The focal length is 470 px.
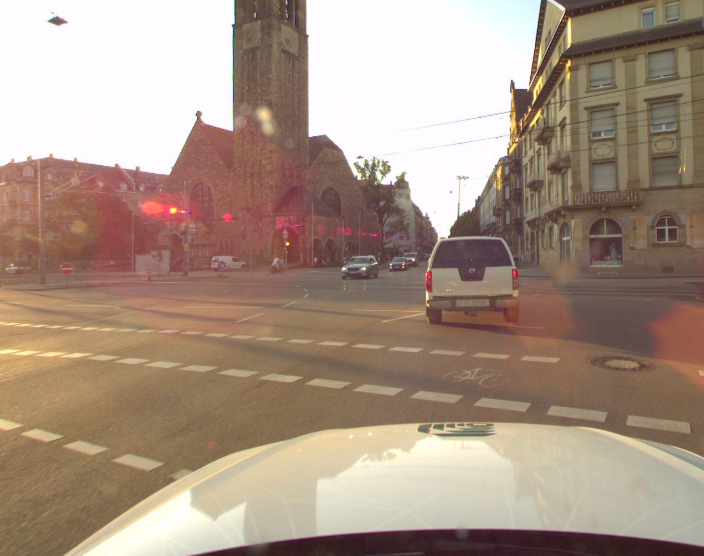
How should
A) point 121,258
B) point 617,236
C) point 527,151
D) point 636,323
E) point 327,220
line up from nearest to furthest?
point 636,323
point 617,236
point 527,151
point 327,220
point 121,258

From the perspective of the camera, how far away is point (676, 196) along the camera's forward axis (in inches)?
1038

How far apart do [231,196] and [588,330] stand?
6330cm

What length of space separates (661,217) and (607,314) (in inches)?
903

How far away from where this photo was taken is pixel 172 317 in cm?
1368

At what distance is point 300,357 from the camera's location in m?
7.42

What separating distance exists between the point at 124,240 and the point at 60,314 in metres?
63.2

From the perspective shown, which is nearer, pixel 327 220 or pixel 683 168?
pixel 683 168

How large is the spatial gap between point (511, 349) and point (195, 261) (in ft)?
209

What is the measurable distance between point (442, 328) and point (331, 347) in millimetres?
2463

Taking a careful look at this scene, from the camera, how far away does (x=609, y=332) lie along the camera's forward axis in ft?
25.2

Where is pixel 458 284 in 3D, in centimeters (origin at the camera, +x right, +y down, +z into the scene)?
(195, 13, 826)

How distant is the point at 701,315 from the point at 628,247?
22221 millimetres

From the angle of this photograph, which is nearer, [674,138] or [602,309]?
[602,309]

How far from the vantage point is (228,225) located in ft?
221

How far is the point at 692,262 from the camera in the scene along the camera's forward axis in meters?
26.1

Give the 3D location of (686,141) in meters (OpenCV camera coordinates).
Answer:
(21.32, -8.55, 25.80)

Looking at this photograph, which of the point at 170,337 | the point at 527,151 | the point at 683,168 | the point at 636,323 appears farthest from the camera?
the point at 527,151

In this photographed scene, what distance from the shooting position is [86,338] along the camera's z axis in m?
10.8

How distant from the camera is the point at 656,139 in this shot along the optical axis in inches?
1058

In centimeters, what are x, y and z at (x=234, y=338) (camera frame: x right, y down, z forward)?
(-208, 110, 958)

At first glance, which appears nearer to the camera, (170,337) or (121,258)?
(170,337)

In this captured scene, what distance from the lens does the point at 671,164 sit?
26.6 meters
